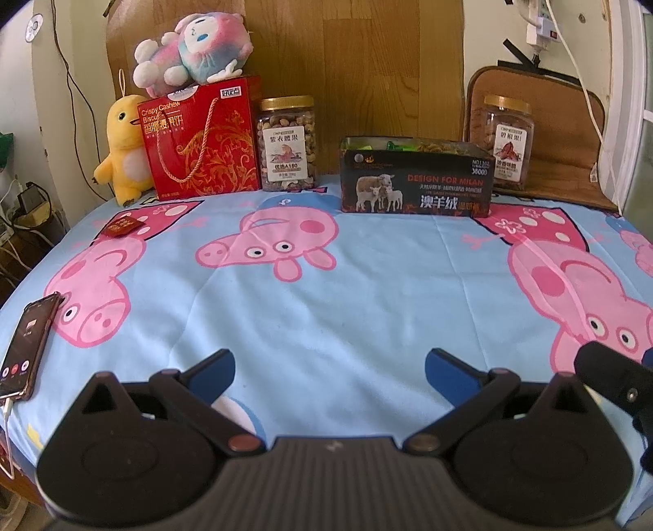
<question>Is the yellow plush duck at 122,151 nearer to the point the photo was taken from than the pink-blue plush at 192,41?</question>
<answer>No</answer>
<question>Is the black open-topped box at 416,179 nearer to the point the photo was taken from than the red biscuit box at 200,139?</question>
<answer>Yes</answer>
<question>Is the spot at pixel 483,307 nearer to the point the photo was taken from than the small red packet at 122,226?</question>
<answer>Yes</answer>
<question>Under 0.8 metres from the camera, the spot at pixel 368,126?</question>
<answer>Yes</answer>
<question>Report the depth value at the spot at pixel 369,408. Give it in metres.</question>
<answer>Approximately 0.172 metres.</answer>
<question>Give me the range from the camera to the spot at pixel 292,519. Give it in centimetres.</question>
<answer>Somewhere near 3.8 centimetres.</answer>
